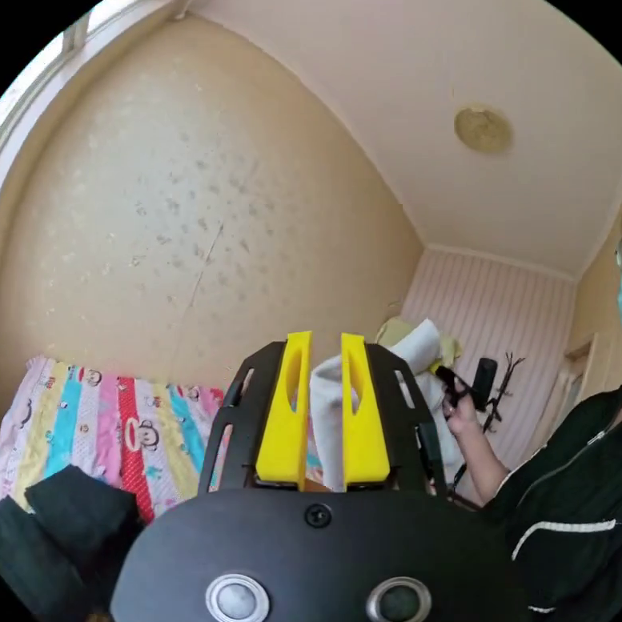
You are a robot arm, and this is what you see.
Operator: camera to the surface at (234, 185) distance pls
Answer in m.
Robot: About 1.58 metres.
Operator: Which is the more faraway one, the surface at (320, 175) or the surface at (387, 252)?
Robot: The surface at (387, 252) is deeper.
Operator: What depth does the camera see the surface at (298, 152) at, in m?
Robot: About 1.81 metres from the camera.
Operator: which one is more distant the surface at (463, 291) or the surface at (248, 159)
Robot: That would be the surface at (463, 291).
Operator: What's the camera's distance to the surface at (226, 350), in m?
Robot: The surface at (226, 350) sits about 1.81 metres away.
